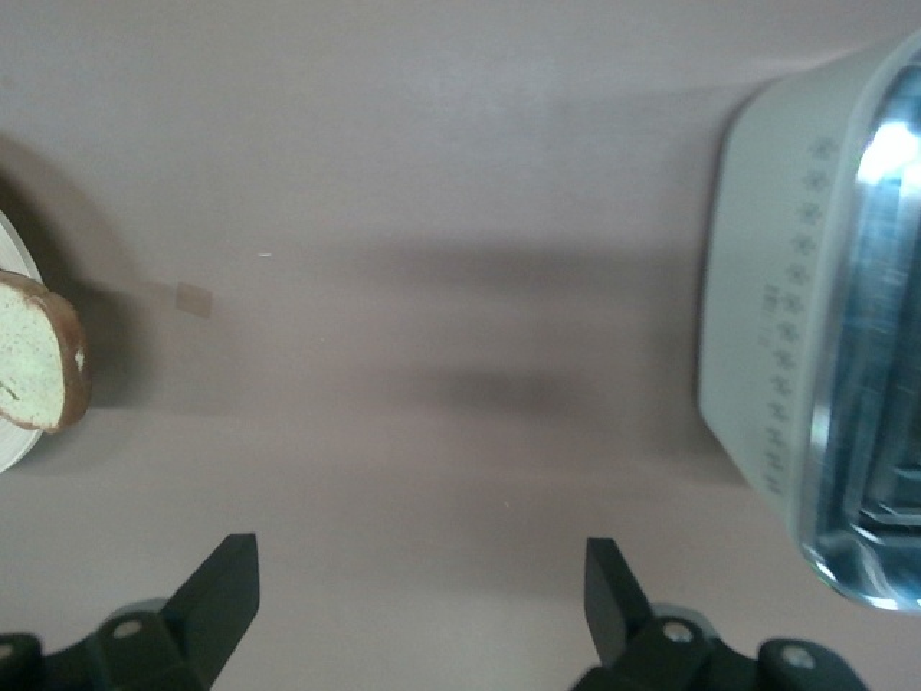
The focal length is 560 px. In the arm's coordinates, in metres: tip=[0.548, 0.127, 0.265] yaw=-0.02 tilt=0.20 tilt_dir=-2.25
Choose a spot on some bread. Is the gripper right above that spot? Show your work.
Bread: pixel (36, 353)
Going straight down, the gripper lands at: (489, 330)
Offset right in the picture ≈ -0.318 m
Offset up in the picture ≈ -0.005 m
Picture right, in the arm's axes = (cos(yaw), sin(yaw)) = (cos(-0.02), sin(-0.02)) = (1.000, -0.020)
Picture up, in the arm's axes = (-sin(yaw), cos(yaw)) = (0.020, 1.000)
Move = offset right × picture right + offset up × picture up = -0.318 × (1.000, -0.020) + (-0.005) × (0.020, 1.000) = (-0.318, 0.001) m
New position = tip + move = (0.548, 0.127) + (-0.318, 0.001) = (0.230, 0.128) m
Distance to move = √((-0.318)² + 0.001²) = 0.318 m
Lined up (within 0.02 m)? 0.318 ≥ 0.02, so no
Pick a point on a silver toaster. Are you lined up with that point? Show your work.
Silver toaster: pixel (777, 331)
Going straight down, the gripper lands at: (489, 330)
Offset right in the picture ≈ 0.149 m
Offset up in the picture ≈ 0.034 m
Picture right, in the arm's axes = (cos(yaw), sin(yaw)) = (cos(-0.02), sin(-0.02)) = (1.000, -0.020)
Picture up, in the arm's axes = (-sin(yaw), cos(yaw)) = (0.020, 1.000)
Move = offset right × picture right + offset up × picture up = 0.149 × (1.000, -0.020) + 0.034 × (0.020, 1.000) = (0.150, 0.031) m
New position = tip + move = (0.548, 0.127) + (0.150, 0.031) = (0.698, 0.158) m
Distance to move = √(0.150² + 0.031²) = 0.153 m
Lined up (within 0.02 m)? 0.153 ≥ 0.02, so no
